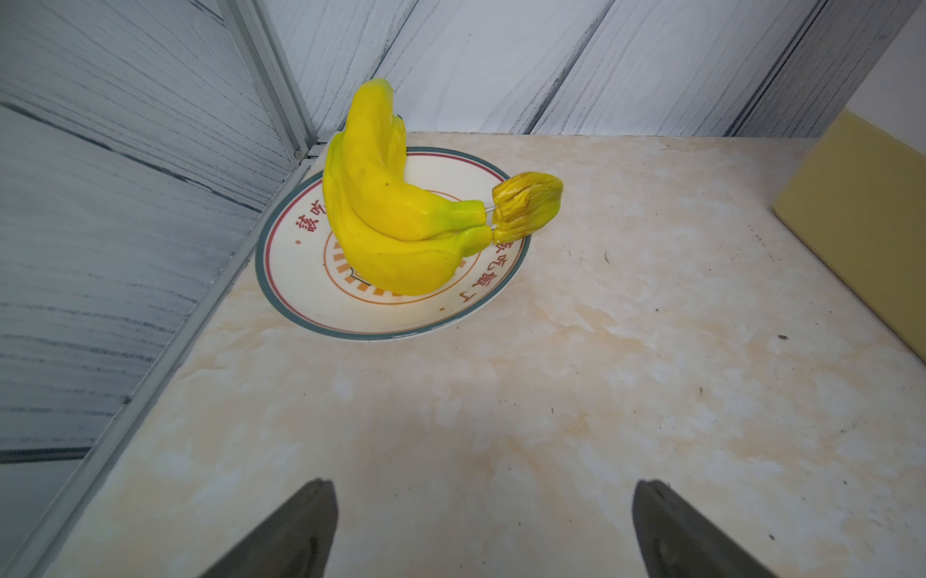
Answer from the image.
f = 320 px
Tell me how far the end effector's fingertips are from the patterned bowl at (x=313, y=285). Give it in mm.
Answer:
The gap is 176 mm.
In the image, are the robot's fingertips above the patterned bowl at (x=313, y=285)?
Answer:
No.
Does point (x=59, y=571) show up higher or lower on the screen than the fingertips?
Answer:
In the photo, point (x=59, y=571) appears lower than the fingertips.
